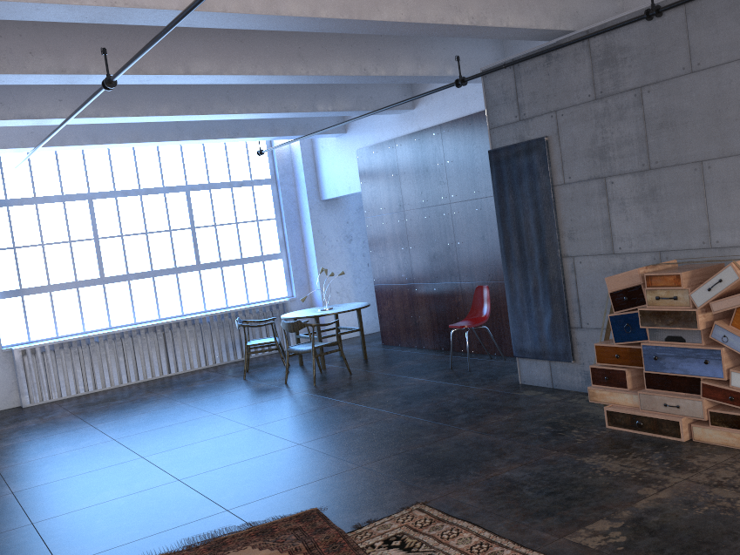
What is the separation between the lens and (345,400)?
8654 mm

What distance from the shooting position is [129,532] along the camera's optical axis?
540cm

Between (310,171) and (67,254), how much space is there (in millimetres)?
4152

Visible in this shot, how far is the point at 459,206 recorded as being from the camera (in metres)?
10.3

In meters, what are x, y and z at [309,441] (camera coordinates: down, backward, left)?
(1.50, -7.11, 0.54)

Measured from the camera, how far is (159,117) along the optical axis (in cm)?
912

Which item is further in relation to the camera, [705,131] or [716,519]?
[705,131]

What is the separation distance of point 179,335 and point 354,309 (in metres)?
3.28

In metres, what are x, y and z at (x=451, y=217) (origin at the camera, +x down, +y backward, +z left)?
(-0.82, -10.47, -1.11)

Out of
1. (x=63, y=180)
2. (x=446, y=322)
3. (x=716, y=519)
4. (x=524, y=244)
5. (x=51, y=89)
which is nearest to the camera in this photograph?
(x=716, y=519)

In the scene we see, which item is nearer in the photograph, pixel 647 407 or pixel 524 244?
pixel 647 407

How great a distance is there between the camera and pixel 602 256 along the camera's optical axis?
6955 mm

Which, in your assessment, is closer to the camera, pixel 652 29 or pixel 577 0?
pixel 652 29

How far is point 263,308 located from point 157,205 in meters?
2.47

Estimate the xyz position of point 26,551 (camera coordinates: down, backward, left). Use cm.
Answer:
(184, -534, 229)

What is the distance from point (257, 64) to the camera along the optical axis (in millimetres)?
7537

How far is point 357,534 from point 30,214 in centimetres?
898

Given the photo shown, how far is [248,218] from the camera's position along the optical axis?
532 inches

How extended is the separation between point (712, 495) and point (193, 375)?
904 cm

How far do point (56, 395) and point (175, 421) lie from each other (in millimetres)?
3594

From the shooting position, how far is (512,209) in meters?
7.85

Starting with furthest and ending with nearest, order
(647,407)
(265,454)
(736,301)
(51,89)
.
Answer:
(51,89), (265,454), (647,407), (736,301)

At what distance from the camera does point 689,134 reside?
6.01 metres
